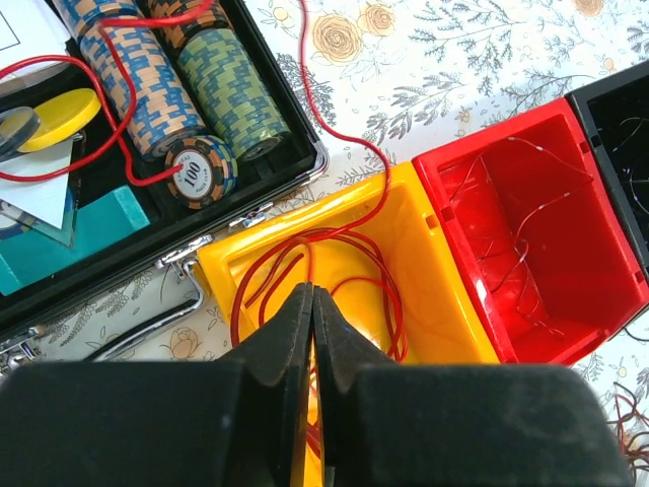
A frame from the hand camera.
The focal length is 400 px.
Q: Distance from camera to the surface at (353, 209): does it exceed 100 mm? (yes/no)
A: Yes.
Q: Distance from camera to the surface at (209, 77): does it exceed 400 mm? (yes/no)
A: No.
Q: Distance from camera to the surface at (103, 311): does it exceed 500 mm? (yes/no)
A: No.
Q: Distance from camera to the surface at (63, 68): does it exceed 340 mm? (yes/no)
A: No.
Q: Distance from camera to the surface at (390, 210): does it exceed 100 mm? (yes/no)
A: Yes.
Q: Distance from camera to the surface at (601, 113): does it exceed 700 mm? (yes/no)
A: No.
